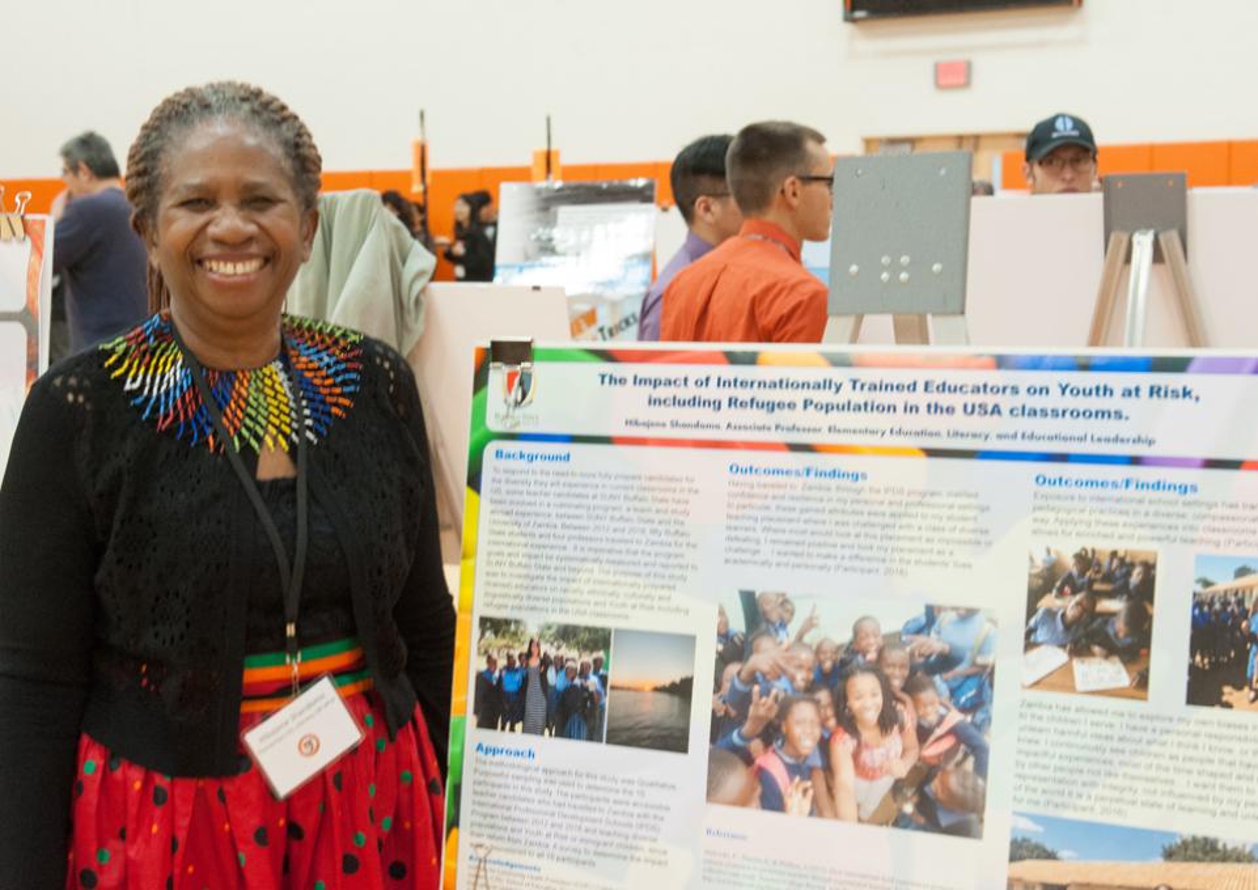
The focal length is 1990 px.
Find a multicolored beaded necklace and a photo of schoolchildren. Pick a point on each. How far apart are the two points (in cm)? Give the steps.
Multicolored beaded necklace: at (245, 388), depth ≈ 214.0 cm
Photo of schoolchildren: at (855, 711), depth ≈ 184.3 cm
Gap across the image ≈ 69.3 cm
Depth gap = 214.0 - 184.3 = 29.7 cm
Distance = sqrt(gap across the image^2 + depth gap^2) = sqrt(69.3^2 + 29.7^2) = 75.4 cm
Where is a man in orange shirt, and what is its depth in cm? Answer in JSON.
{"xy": [762, 246], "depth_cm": 354.4}
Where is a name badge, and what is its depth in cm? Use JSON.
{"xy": [303, 738], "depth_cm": 208.9}
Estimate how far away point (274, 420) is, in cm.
213.2
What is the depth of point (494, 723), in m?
1.973
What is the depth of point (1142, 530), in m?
1.774
